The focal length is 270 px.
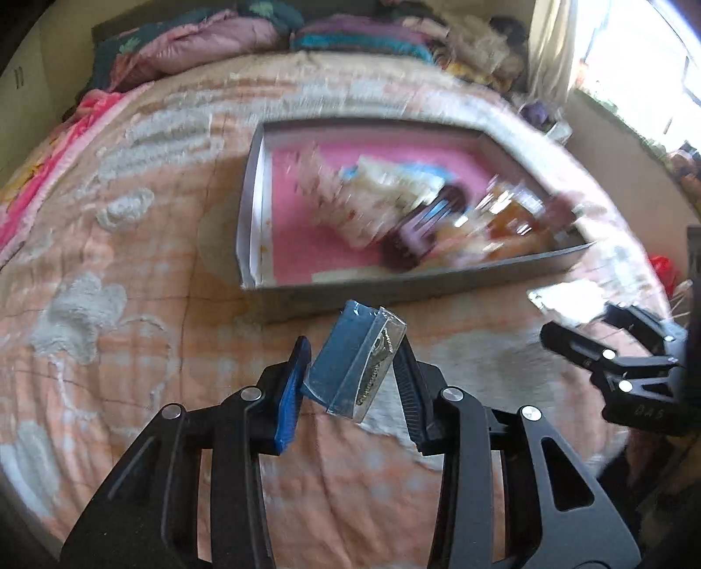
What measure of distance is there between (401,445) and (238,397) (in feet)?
0.328

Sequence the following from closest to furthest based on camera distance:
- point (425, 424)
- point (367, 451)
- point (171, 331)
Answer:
point (425, 424)
point (367, 451)
point (171, 331)

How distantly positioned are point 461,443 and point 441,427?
0.039ft

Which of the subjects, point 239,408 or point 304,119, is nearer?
point 239,408

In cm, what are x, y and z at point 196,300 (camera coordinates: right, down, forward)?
(-10.2, 1.4, 16.0)

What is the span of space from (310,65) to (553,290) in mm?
822

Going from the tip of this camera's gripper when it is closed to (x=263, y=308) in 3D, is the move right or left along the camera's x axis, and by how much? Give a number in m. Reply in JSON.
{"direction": "left", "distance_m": 0.047}

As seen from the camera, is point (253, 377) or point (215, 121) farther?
point (215, 121)

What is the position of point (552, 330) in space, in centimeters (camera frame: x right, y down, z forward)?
(12.1, 3.1, 12.6)

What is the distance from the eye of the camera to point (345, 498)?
10.7 cm

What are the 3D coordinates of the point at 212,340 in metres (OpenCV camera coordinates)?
(-0.083, 0.037, 0.146)

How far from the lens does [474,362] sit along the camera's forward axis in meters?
0.159

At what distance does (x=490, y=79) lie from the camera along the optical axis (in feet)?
3.853

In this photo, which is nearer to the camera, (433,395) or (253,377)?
(433,395)

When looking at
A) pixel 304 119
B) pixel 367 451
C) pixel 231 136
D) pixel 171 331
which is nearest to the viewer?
pixel 367 451

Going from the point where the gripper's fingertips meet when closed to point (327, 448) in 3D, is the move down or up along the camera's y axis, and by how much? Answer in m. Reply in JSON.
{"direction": "down", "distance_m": 0.055}

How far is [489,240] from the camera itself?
0.179 m

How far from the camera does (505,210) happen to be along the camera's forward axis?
0.213 meters

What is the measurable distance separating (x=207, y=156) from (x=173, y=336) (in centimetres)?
22.3

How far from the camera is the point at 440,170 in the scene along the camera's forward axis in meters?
0.268

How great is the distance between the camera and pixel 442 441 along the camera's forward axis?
0.061 meters

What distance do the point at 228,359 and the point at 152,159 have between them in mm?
306

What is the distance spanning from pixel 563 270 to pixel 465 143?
214 mm

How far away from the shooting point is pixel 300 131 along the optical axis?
26.8cm

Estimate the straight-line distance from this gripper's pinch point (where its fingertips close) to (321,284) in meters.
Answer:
0.035

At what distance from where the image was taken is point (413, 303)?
0.572ft

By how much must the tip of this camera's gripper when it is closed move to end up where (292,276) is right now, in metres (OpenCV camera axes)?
(-0.038, -0.037, 0.047)
